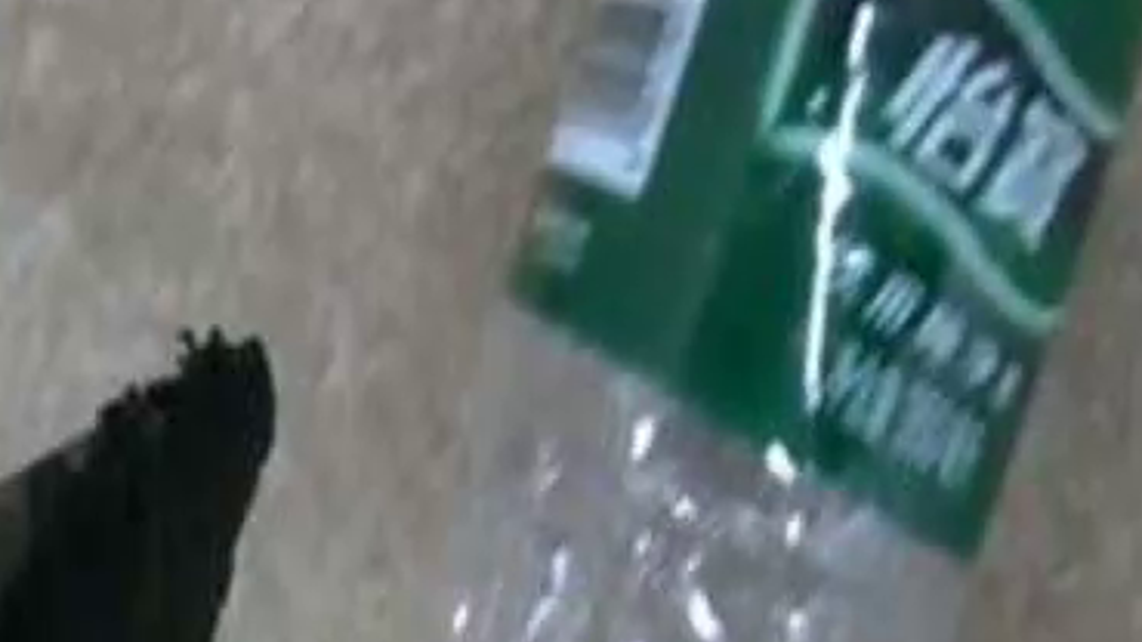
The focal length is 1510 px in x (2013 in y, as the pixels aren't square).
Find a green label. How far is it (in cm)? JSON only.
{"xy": [850, 94], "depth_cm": 15.0}
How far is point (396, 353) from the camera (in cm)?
21.8
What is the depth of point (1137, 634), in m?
0.21
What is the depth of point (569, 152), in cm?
16.6
